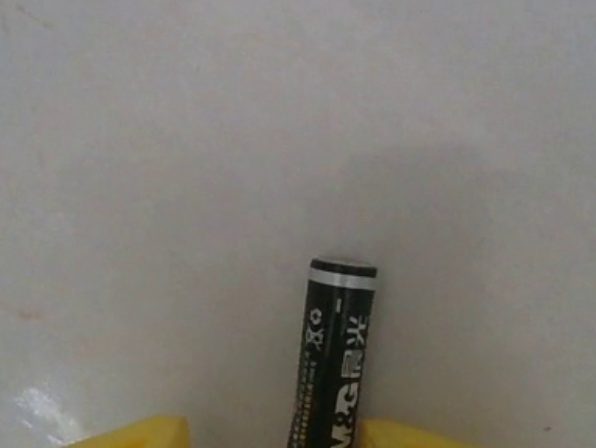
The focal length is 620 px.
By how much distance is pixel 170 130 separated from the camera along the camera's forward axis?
3.89 inches

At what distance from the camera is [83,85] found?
10.1cm

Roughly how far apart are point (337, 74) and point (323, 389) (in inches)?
1.86

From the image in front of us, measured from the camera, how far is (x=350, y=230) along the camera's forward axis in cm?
9.5

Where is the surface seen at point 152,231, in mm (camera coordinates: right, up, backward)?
(-24, -1, -99)

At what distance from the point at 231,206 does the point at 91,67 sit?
34 mm

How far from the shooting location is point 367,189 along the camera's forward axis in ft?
0.310

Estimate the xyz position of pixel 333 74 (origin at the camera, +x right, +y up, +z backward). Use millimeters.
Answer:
(5, 23, -95)

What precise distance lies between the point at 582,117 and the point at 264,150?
1.85 inches

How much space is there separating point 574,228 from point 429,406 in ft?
0.111

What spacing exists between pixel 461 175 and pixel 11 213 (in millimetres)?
74

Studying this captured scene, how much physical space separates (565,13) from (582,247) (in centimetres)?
3.4

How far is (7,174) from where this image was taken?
0.338 feet

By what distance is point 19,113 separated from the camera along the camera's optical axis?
0.336ft

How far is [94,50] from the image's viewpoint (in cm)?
10.0

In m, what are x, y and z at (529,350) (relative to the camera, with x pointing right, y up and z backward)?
(0.034, -0.019, -0.092)

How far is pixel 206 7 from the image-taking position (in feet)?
0.321

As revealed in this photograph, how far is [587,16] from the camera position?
90mm
